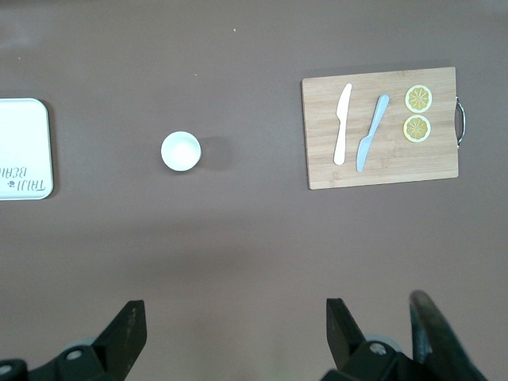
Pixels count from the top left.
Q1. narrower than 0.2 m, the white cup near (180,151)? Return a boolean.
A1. True

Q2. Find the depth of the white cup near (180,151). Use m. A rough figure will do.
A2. Approx. 0.60 m

